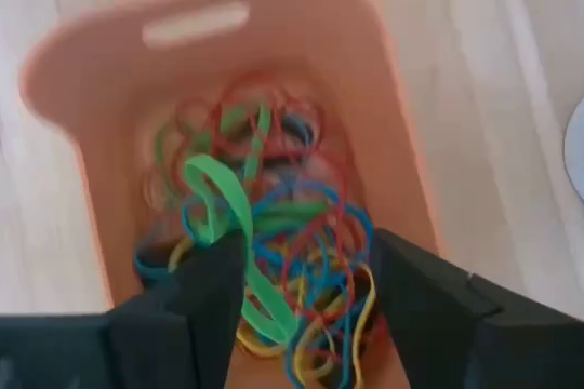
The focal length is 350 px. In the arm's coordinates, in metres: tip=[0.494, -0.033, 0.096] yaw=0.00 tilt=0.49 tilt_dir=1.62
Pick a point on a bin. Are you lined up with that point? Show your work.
Bin: pixel (66, 97)
Spot straight below the gripper: (293, 248)
Gap right in the picture ≈ -0.102 m
Gap up in the picture ≈ 0.067 m
Picture right, in the arm's axes = (cos(yaw), sin(yaw)) = (cos(0.00), sin(0.00)) = (1.000, 0.000)
Picture up, in the arm's axes = (-sin(yaw), cos(yaw)) = (0.000, 1.000)
Move = gap right × picture right + gap up × picture up = -0.102 × (1.000, 0.000) + 0.067 × (0.000, 1.000) = (-0.102, 0.067) m
New position = tip + move = (0.494, -0.033) + (-0.102, 0.067) = (0.392, 0.034) m
Length of the move = √((-0.102)² + 0.067²) = 0.122 m
Lined up (within 0.02 m)? 0.122 ≥ 0.02, so no
